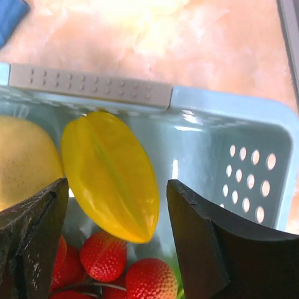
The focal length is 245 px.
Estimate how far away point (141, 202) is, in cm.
14.5
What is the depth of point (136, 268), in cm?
18.1
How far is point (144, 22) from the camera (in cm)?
19.1
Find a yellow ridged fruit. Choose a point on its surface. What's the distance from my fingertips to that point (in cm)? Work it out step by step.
Where the fingertips would meet: pixel (117, 184), depth ≈ 14.9 cm
Yellow ridged fruit: pixel (112, 156), depth ≈ 14.5 cm
Forward = object depth - fingertip depth = 14.5 - 14.9 = -0.4 cm
Right of the fingertips ≈ -0.3 cm
Down from the fingertips ≈ -1.7 cm
Total distance = √(forward² + right² + down²) = √((-0.4)² + (-0.3)² + (-1.7)²) = 1.8 cm
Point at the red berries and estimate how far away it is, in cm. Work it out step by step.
Location: (106, 255)
Opposite edges: (81, 247), (124, 267)
Span in the image = √((124 - 81)² + (267 - 247)²) = 47 px
Actual span ≈ 3.7 cm
Distance = focal length · actual span / span in the image = 245 · 3.7 / 47 = 19.3 cm
